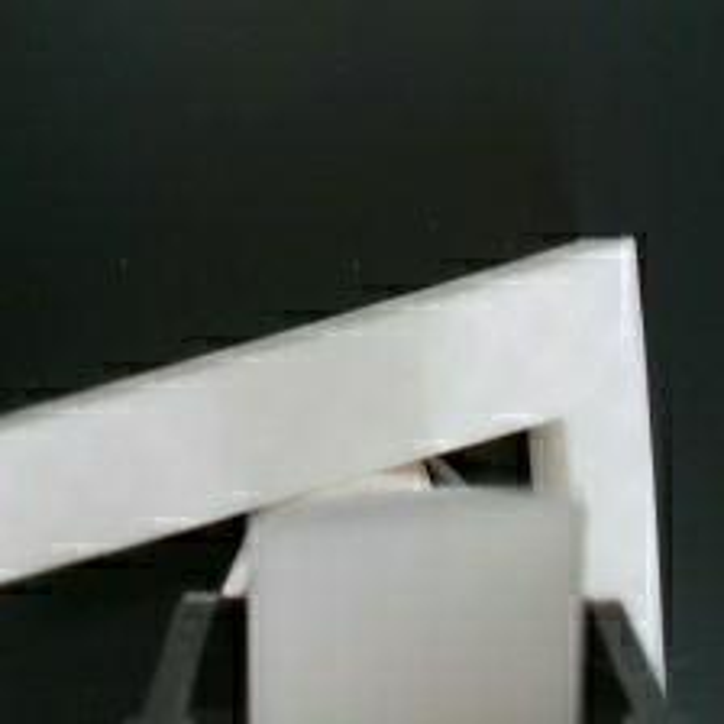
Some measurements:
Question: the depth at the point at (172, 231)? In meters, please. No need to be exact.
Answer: approximately 0.15 meters

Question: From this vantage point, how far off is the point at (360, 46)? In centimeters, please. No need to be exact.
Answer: approximately 14 centimeters

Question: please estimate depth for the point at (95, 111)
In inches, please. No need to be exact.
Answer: approximately 6 inches

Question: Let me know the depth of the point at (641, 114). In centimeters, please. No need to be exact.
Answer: approximately 15 centimeters

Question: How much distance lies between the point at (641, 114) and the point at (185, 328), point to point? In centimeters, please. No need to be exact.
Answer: approximately 13 centimeters

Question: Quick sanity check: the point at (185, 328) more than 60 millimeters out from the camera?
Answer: yes

